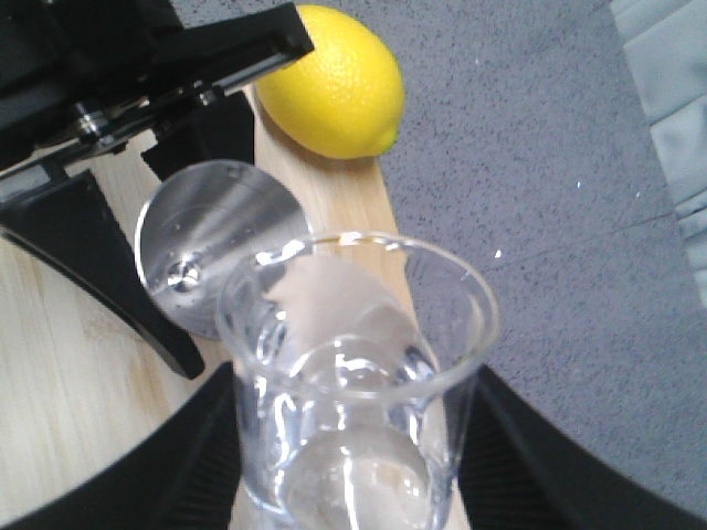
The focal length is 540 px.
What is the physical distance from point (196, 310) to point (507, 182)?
1.024ft

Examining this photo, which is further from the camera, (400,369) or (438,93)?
(438,93)

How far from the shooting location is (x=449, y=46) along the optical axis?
1.314 feet

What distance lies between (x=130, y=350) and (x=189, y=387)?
1.22 inches

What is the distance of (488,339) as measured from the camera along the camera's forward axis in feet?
0.293

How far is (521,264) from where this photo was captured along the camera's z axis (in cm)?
39.6

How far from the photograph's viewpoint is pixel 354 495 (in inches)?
4.52

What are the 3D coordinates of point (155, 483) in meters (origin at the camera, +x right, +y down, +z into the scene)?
(-0.027, 0.031, 0.073)

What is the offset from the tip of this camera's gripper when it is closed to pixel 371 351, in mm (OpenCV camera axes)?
(3, -9, 7)

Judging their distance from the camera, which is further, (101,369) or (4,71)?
(101,369)

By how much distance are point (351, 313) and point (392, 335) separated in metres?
0.012

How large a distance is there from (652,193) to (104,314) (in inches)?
18.07

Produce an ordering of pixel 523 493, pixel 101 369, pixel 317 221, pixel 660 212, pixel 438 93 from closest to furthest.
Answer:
1. pixel 523 493
2. pixel 101 369
3. pixel 317 221
4. pixel 438 93
5. pixel 660 212

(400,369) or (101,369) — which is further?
(101,369)

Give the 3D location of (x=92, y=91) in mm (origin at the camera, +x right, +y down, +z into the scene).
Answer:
(-67, -41, 137)

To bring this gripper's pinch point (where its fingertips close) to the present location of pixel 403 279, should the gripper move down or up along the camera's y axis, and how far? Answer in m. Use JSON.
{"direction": "up", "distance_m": 0.026}

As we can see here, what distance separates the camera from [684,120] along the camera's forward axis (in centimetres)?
49.0

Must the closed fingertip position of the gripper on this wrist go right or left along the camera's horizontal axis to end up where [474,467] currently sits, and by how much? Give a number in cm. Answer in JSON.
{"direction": "right", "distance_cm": 2.1}

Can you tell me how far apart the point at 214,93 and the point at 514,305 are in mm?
285

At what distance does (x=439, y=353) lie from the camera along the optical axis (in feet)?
0.359

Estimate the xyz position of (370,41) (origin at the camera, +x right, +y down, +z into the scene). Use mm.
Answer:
(6, -101, 259)

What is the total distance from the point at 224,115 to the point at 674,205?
478 mm

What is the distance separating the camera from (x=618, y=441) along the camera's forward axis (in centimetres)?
41.0

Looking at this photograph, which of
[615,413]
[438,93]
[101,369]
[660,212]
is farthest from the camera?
[660,212]

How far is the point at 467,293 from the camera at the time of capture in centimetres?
9.9

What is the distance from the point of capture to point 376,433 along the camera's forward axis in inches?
4.01

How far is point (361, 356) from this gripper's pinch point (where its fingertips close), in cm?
1.1
